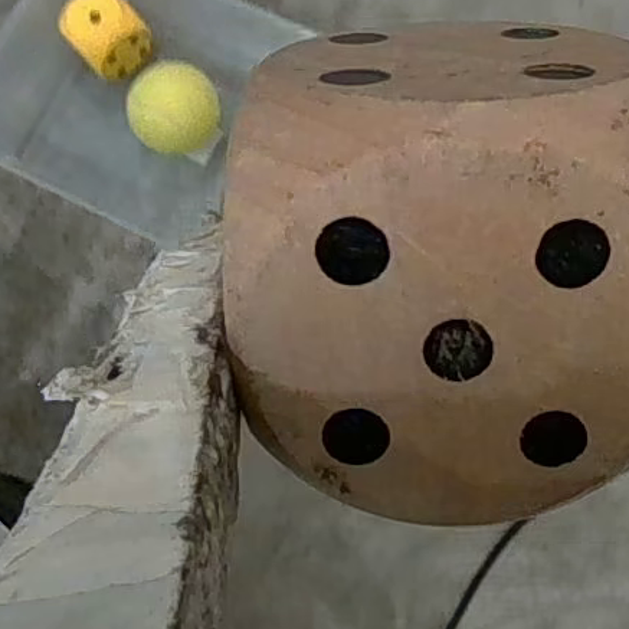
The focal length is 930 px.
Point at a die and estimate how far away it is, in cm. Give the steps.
Position in the image: (104, 28)
Edges: (80, 54), (133, 8)
Size in pixels = sqrt((133 - 80)**2 + (54 - 8)**2) = 70 px
True size ~ 5.1 cm
Distance from the camera = focal length * true size / size in pixels = 930 * 5.1 / 70 = 67.8 cm
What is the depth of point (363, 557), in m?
0.643
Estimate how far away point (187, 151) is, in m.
0.672
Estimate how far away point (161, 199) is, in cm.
69.7
